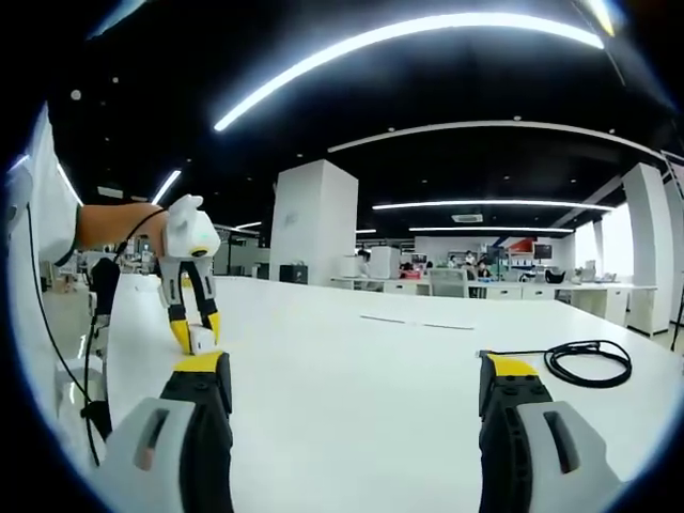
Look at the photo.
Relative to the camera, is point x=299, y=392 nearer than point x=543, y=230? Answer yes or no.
Yes.

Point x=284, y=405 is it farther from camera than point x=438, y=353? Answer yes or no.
No.

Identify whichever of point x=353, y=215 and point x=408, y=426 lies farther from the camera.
point x=353, y=215

